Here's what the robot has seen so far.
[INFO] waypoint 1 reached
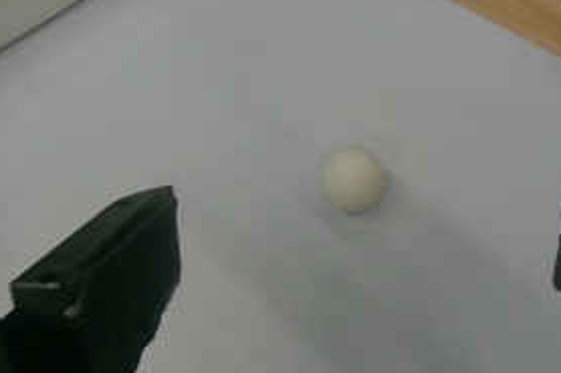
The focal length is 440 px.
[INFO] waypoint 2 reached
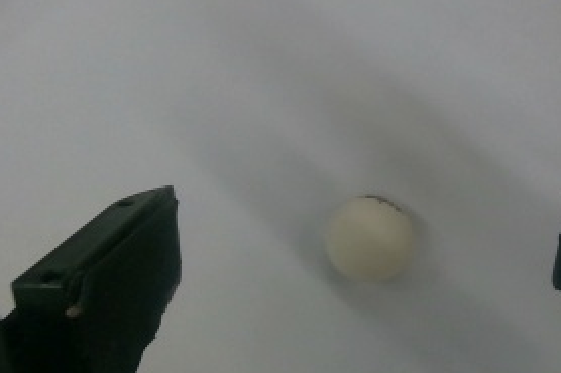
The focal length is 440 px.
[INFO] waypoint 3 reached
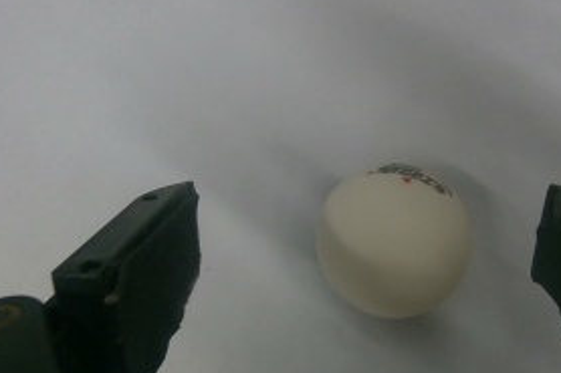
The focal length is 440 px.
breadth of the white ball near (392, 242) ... 3.7 cm
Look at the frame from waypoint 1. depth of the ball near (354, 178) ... 25.0 cm
